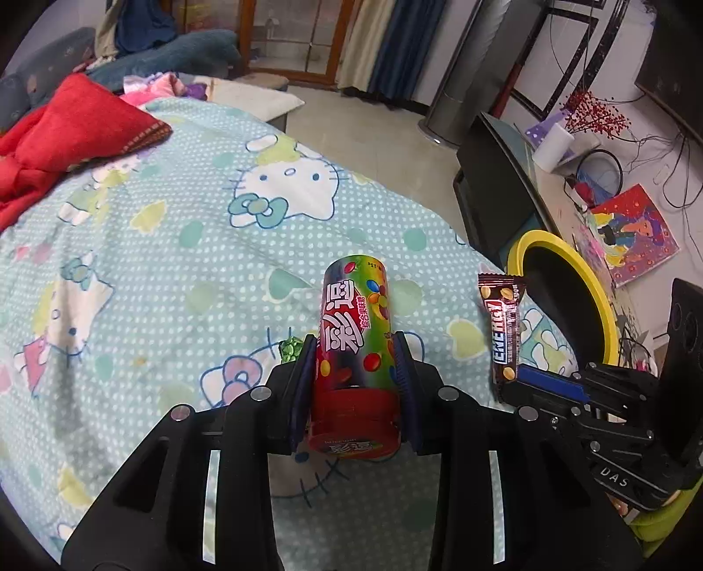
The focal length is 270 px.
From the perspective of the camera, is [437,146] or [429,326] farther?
[437,146]

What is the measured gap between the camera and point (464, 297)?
0.575ft

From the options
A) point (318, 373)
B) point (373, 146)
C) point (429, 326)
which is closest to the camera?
point (318, 373)

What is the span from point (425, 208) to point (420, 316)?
9.9cm

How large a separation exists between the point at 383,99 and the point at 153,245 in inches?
80.76

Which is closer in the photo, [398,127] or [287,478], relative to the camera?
[287,478]

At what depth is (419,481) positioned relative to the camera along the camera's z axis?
4.40 inches

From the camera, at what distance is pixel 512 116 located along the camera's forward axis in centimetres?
124.6

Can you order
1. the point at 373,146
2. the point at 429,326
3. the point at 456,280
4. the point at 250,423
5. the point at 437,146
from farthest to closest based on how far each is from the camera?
the point at 437,146 > the point at 373,146 > the point at 456,280 > the point at 429,326 > the point at 250,423

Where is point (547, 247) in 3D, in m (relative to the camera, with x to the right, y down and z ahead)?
(0.329, -0.055, 0.366)

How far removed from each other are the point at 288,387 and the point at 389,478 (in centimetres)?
8.3

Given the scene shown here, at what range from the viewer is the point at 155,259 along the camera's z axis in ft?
0.47

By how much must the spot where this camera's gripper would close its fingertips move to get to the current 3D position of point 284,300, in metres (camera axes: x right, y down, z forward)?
(-0.038, -0.023, 0.021)

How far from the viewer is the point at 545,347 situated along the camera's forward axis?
169mm

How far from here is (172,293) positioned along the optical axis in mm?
137

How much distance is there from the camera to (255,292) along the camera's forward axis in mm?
150

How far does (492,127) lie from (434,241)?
3.359 ft

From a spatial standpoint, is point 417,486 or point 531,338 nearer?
point 417,486

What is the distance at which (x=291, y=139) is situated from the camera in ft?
0.76

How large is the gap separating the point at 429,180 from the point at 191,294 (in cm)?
133.0

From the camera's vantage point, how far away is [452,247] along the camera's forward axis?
0.677 feet

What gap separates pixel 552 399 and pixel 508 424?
0.08 metres

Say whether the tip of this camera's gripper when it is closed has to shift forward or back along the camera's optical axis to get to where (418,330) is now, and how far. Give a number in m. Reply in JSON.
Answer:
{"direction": "forward", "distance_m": 0.028}

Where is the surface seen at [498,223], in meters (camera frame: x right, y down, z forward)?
(0.515, -0.198, 0.837)

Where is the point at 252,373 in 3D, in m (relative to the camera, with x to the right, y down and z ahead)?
(-0.051, 0.048, 0.126)

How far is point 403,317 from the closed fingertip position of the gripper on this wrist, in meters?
0.05

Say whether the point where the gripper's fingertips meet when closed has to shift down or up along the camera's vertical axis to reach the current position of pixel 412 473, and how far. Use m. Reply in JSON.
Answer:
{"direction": "down", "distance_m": 0.068}
